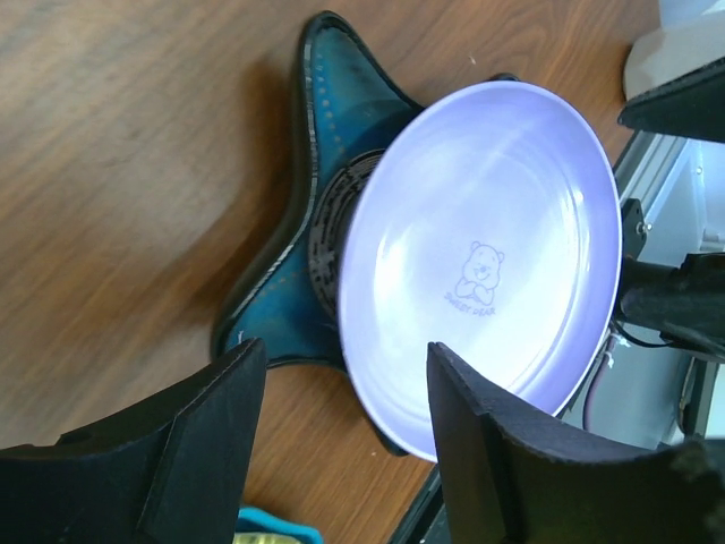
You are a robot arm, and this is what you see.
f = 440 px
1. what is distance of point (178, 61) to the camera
0.170 meters
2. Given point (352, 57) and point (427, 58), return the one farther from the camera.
Point (427, 58)
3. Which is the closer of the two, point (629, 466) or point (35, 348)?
Point (629, 466)
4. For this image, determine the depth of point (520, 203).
0.255 meters
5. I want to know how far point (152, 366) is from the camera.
0.185 meters
